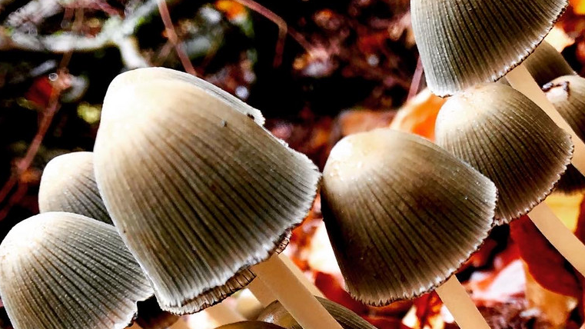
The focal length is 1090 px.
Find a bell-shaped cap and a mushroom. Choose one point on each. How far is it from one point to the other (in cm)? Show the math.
Bell-shaped cap: at (195, 184), depth ≈ 16.5 cm
Mushroom: at (416, 236), depth ≈ 17.6 cm
Difference in the image plane ≈ 3.4 cm
Depth difference = 17.6 − 16.5 = 1.1 cm
Total distance = √(difference in the image plane² + depth difference²) = √(3.4² + 1.1²) = 3.6 cm
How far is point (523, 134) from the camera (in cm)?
19.9
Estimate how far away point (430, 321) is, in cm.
29.0
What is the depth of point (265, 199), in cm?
16.8
